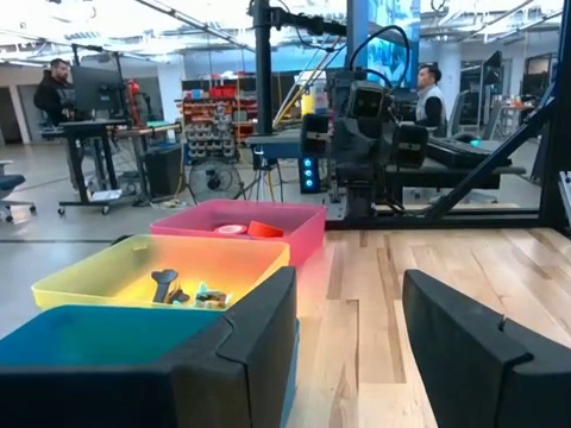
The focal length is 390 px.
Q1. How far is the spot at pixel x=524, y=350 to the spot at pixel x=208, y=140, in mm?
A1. about 3684mm

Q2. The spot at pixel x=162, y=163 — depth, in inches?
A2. about 135.8in

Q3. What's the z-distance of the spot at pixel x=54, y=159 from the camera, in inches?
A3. about 167.9in

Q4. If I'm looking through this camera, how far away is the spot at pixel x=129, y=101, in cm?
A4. about 348.9cm

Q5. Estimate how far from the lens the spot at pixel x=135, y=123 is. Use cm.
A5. about 351.1cm

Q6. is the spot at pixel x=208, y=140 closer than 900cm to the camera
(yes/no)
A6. yes

